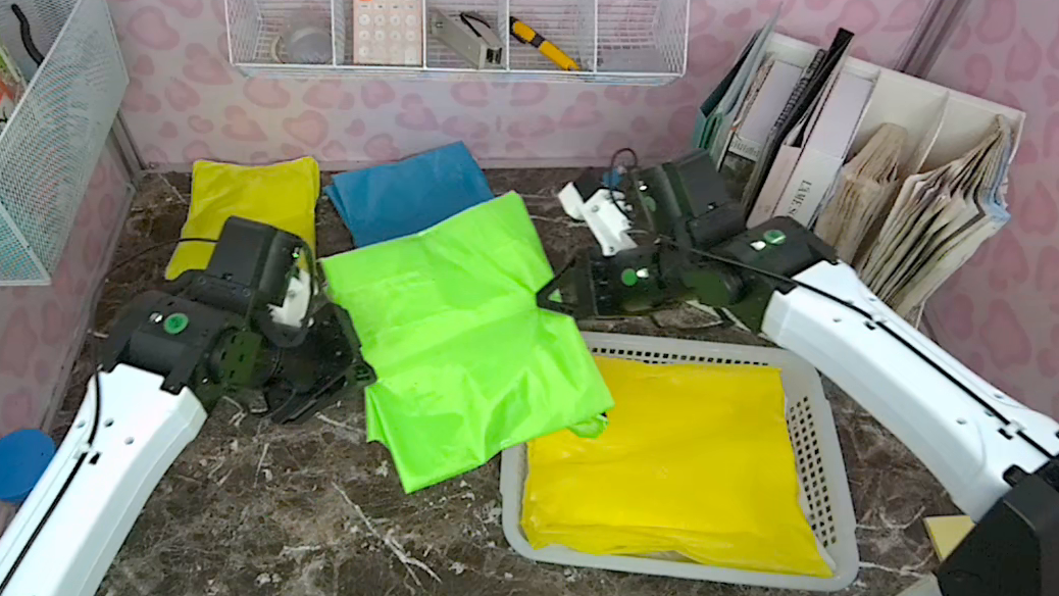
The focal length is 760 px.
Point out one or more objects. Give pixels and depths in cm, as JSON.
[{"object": "grey stapler", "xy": [478, 44], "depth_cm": 90.8}, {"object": "yellow black utility knife", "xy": [522, 30], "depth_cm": 101.1}]
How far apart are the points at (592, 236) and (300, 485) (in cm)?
47.1
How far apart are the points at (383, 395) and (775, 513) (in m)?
0.427
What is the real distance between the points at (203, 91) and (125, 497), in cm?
82.9
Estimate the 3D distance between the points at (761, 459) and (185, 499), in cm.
65.5
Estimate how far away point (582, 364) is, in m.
0.753
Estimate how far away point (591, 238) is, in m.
0.716
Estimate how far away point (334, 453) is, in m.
0.929
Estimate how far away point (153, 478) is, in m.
0.478
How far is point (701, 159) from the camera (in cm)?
62.4
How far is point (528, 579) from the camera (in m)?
0.835
